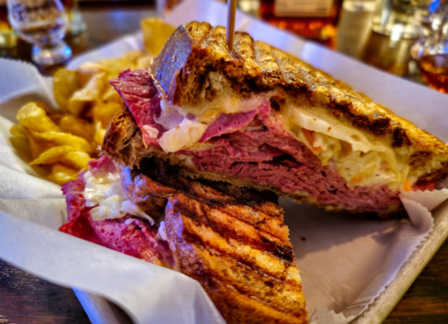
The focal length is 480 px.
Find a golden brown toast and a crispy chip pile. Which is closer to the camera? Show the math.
Golden brown toast: pixel (235, 262), depth ≈ 16.9 cm
Crispy chip pile: pixel (79, 111), depth ≈ 24.8 cm
Compare the depths: 16.9 < 24.8
Answer: golden brown toast
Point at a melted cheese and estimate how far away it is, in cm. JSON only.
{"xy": [305, 129], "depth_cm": 19.3}
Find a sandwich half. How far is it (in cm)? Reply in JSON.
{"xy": [194, 235], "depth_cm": 17.0}
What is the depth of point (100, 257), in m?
0.15
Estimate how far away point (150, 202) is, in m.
0.19
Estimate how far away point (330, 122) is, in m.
0.19
